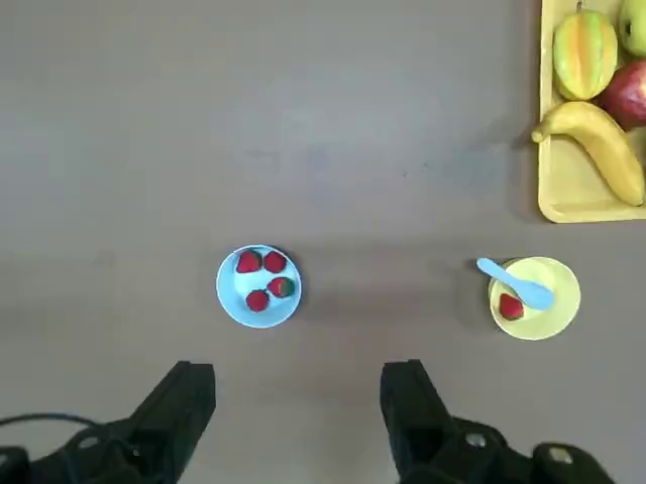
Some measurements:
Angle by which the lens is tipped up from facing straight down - 10 deg
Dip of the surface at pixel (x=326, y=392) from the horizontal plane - 0 deg
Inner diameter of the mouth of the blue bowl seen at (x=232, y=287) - 4.4 in
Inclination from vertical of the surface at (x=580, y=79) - 55 deg
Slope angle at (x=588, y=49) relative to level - 48 deg
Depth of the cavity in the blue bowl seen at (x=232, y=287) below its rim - 1.3 in
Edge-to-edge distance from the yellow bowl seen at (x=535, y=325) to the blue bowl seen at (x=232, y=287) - 10.3 in
